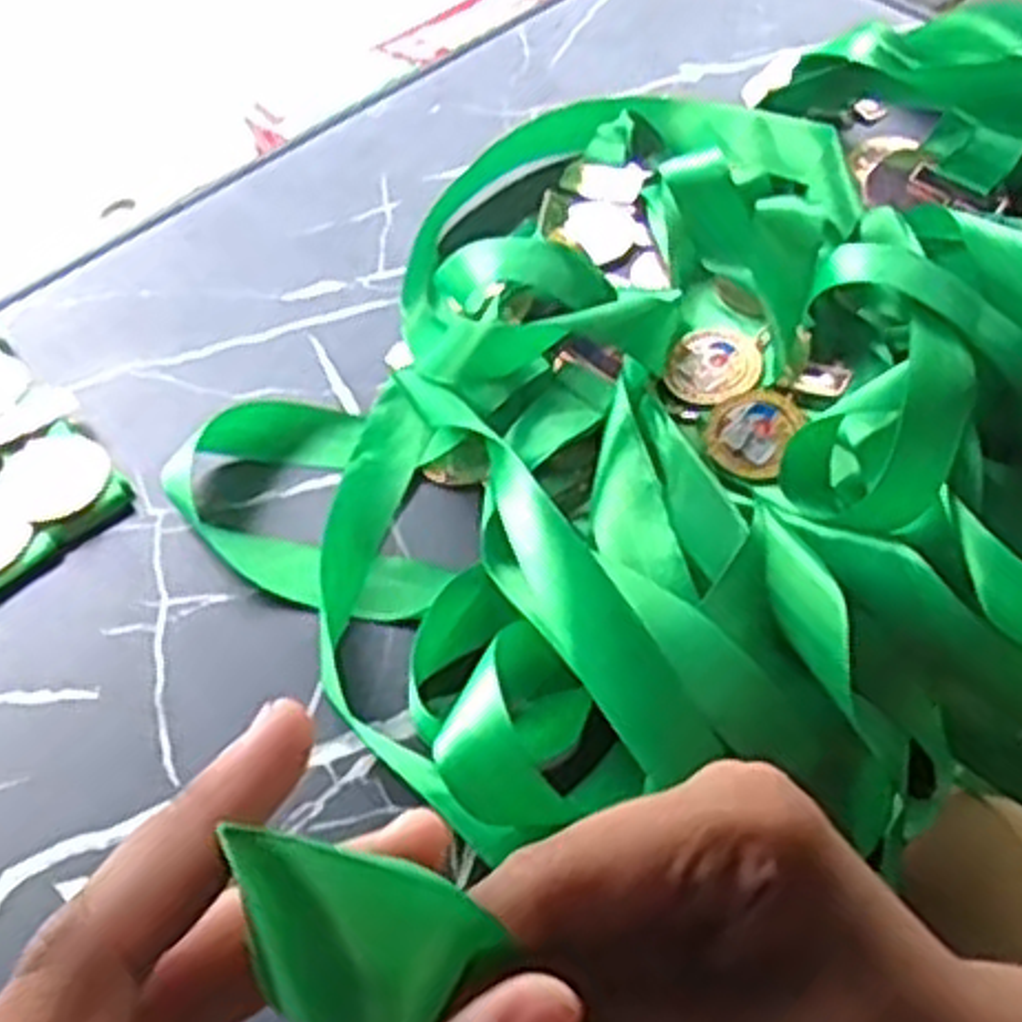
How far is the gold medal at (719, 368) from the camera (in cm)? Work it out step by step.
Edges: (664, 371), (763, 371)
Physical span ≈ 3.8 cm
Span in pixels = 763 − 664 = 99 px
Focal length ≈ 1250 px
Depth = focal length × physical span / span in pixels = 1250 × 3.8 / 99 = 48.0 cm
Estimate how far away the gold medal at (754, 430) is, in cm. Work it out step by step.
Edges: (775, 389), (730, 475)
Physical span ≈ 3.5 cm
Span in pixels = √((775 − 730)² + (475 − 389)²) = 97 px
Depth = focal length × physical span / span in pixels = 1250 × 3.5 / 97 = 45.1 cm
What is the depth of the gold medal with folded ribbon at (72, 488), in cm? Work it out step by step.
Edges: (32, 438), (93, 527)
Physical span ≈ 4.0 cm
Span in pixels = √((93 − 32)² + (527 − 438)²) = 108 px
Depth = focal length × physical span / span in pixels = 1250 × 4.0 / 108 = 46.3 cm
